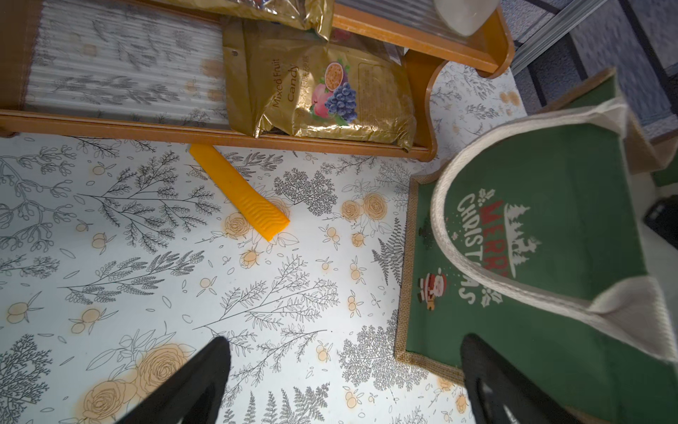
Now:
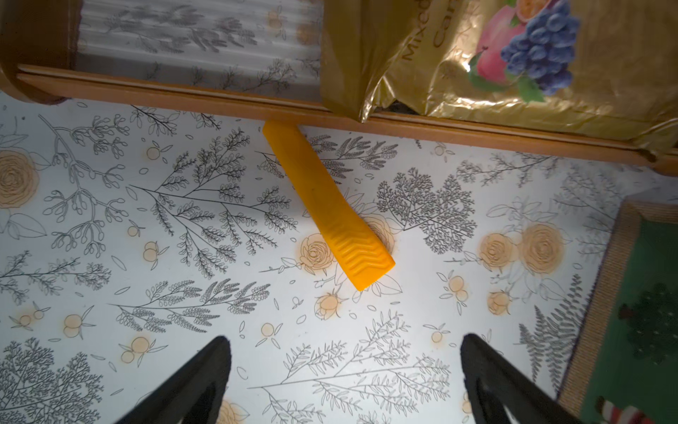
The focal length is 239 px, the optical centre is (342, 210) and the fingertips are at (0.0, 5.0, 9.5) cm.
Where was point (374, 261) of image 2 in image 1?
[276, 220]
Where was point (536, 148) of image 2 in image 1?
[356, 151]
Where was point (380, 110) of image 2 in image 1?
[266, 133]
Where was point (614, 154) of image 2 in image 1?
[393, 151]
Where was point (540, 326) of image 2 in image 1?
[383, 249]
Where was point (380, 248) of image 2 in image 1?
[279, 213]
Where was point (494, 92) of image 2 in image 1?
[324, 122]
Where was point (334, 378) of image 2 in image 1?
[260, 307]
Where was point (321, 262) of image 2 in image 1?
[241, 231]
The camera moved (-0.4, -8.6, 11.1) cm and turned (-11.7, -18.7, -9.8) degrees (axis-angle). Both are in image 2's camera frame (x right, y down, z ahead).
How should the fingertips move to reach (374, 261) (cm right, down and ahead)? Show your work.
In image 1: (276, 220)
Lens distortion: small
Corrected for the turn = (276, 220) rotated by (11.7, 18.7, 9.8) degrees = (359, 167)
Parallax in y = 167 - 261 = -94 px
Pixels from centre = 167 - 210 = -43 px
Depth = (focal length * move down - pixels from centre * move ahead) / parallax = (239 * (-8.6) - (-43) * 11.1) / (-94) = (-2055.4 - (-477.3)) / (-94) = -1578.1 / (-94) = 16.8 cm
Right of the camera ~ 2.2 cm
Down from the camera ~ 3.4 cm
Offset = (right, down, depth) - fingertips = (2.2, 3.4, 16.8) - (0.0, 5.0, 9.5) = (2.2, -1.6, 7.3) cm
Between the fingers? no
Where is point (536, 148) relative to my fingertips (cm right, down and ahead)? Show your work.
In image 1: (356, 151)
Lens distortion: small
Corrected for the turn = (356, 151) rotated by (11.7, 18.7, 9.8) degrees = (460, 99)
Parallax in x = 460 - 536 = -76 px
Pixels from centre = 460 - 342 = 118 px
Depth = (focal length * move right - pixels from centre * move ahead) / parallax = (239 * (-0.4) - 118 * 11.1) / (-76) = (-95.6 - 1309.8) / (-76) = -1405.4 / (-76) = 18.5 cm
Right of the camera ~ 15.0 cm
Down from the camera ~ -4.6 cm
Offset = (right, down, depth) - fingertips = (15.0, -4.6, 18.5) - (0.0, 5.0, 9.5) = (15.0, -9.6, 9.0) cm
Between the fingers? no
